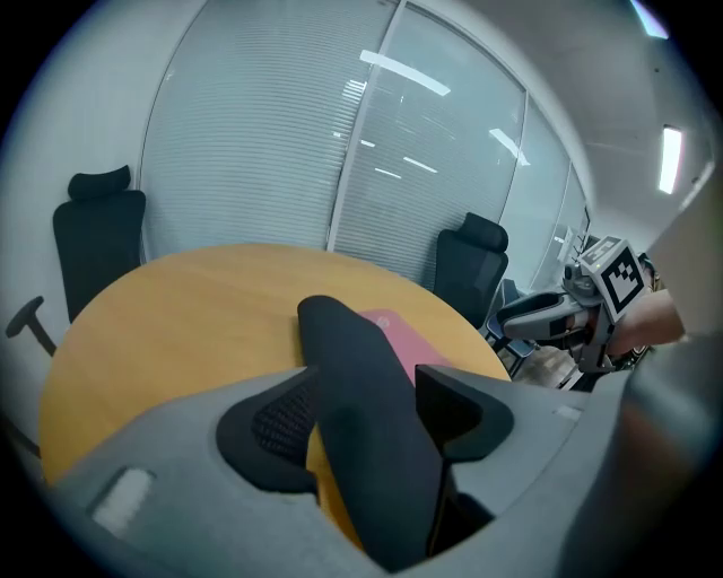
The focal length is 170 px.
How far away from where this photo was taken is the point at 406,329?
1.233 ft

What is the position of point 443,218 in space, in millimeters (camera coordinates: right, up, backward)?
(466, 397, -890)

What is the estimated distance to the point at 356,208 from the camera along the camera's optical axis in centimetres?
76.7

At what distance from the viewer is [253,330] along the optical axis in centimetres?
26.5

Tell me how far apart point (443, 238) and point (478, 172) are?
0.49 metres

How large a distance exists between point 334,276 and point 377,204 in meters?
0.46

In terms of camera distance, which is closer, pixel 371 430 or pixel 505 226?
pixel 371 430

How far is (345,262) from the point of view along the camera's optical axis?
712 millimetres

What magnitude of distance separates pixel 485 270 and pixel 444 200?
1.669 ft

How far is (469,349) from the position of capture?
1.179ft

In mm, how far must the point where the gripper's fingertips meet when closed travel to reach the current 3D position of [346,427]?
94

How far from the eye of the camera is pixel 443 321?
0.46 metres

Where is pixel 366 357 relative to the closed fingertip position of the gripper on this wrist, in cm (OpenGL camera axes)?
(-0.3, -3.8, -10.1)

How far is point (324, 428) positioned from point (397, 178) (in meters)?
0.92

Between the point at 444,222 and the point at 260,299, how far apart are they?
98.8 cm

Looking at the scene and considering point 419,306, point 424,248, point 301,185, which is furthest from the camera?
point 424,248

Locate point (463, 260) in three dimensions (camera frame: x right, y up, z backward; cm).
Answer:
(60.4, 16.0, -92.4)

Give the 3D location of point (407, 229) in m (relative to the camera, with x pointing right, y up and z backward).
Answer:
(0.241, 0.310, -0.876)

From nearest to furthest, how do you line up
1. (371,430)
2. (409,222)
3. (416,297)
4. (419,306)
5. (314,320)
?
1. (371,430)
2. (314,320)
3. (419,306)
4. (416,297)
5. (409,222)

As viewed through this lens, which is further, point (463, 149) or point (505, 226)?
point (505, 226)

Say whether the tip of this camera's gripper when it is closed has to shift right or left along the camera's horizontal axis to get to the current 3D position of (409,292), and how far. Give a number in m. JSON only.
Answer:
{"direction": "right", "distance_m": 0.157}

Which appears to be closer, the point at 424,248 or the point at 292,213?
the point at 292,213

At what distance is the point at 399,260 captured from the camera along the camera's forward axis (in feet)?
3.13

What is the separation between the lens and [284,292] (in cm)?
39.3

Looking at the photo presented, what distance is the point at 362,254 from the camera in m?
0.89

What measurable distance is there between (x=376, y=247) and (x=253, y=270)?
0.61 metres

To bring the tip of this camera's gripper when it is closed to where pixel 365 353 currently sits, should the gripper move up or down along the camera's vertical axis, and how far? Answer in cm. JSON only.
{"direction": "down", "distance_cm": 3.5}
